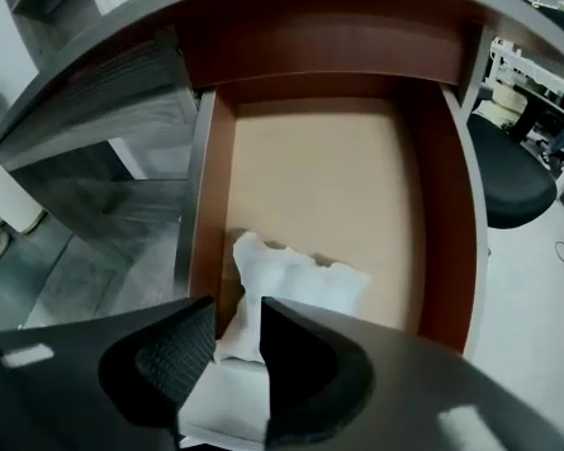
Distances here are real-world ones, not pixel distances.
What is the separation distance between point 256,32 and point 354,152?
12.1 cm

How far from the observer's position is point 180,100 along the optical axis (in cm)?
10.9

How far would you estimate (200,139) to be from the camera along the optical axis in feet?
0.38

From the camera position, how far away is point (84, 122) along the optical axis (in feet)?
0.35

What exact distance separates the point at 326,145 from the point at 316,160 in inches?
0.70

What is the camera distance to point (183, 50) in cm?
8.0

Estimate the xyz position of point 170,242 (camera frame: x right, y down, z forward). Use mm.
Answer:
(-488, 86, 758)

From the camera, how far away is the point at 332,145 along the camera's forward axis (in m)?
0.16

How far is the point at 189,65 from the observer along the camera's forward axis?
3.54 inches

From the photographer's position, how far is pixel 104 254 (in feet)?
1.96

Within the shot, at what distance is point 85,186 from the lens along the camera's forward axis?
1.474 feet

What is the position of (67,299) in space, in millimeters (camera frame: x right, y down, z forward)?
(-829, 339, 459)

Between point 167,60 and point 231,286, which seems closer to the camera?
point 167,60

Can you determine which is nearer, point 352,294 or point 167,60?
point 167,60

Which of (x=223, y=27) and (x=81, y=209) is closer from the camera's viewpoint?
(x=223, y=27)

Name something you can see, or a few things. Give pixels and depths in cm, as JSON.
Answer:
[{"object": "open wooden drawer", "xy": [342, 160], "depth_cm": 16.2}]

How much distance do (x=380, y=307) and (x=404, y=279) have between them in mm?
29

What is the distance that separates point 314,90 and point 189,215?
0.15 meters
